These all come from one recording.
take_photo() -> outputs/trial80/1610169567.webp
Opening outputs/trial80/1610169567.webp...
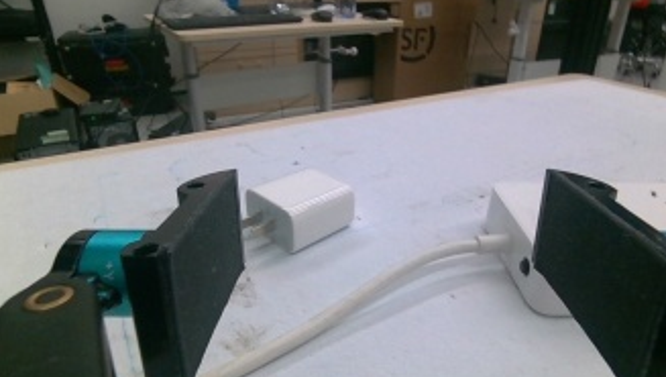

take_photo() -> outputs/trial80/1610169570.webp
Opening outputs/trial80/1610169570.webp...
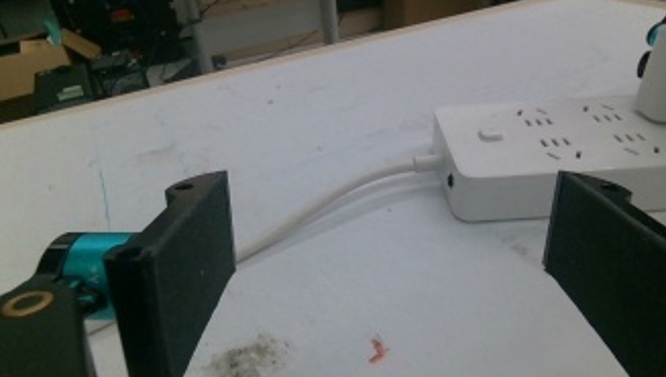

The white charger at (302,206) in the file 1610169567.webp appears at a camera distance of 0.25 m.
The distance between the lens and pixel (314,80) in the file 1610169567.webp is 2.05 m.
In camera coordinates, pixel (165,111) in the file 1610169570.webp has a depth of 0.40 m.
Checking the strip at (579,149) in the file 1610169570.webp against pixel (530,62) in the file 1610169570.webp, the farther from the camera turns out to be pixel (530,62) in the file 1610169570.webp.
